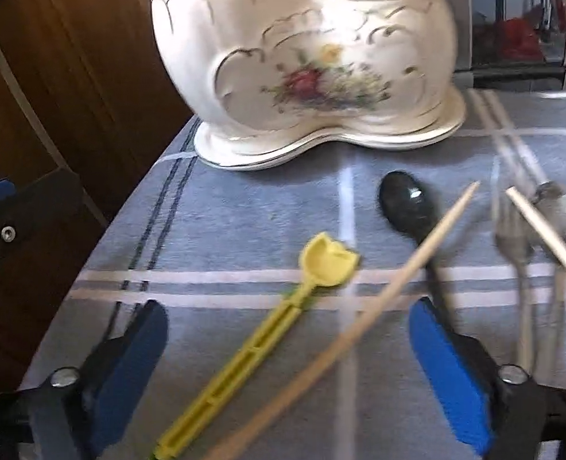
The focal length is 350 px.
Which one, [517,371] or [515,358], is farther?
[515,358]

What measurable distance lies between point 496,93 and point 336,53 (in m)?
0.171

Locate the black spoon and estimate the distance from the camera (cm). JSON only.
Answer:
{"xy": [407, 201], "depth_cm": 18.1}

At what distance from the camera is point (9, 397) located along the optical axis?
0.211ft

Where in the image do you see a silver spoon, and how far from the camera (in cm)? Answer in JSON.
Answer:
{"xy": [565, 212], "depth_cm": 14.5}

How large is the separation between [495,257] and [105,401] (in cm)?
17.3

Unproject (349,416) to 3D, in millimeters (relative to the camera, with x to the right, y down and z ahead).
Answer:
(27, 75, 126)

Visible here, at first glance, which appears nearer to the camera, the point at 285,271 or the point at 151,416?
the point at 151,416

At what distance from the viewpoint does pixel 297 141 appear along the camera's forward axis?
0.215 m

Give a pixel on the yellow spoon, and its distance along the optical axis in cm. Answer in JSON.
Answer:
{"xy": [258, 347], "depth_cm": 15.0}

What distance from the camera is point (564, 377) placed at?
0.106 m

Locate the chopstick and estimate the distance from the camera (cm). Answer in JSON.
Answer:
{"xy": [355, 339], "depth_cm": 14.7}

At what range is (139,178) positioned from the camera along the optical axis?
1.846 ft

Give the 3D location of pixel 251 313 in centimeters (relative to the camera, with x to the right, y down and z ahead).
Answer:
(-1.6, 4.1, 16.9)

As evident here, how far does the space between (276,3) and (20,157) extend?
0.504m

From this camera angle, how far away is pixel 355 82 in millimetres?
172

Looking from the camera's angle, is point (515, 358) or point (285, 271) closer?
point (515, 358)

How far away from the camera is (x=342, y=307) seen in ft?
0.526

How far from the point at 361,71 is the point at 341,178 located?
0.072 meters

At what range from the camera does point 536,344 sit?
0.119 meters

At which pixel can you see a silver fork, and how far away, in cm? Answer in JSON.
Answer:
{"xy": [516, 250], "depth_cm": 15.2}

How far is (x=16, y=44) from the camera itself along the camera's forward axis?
0.357m
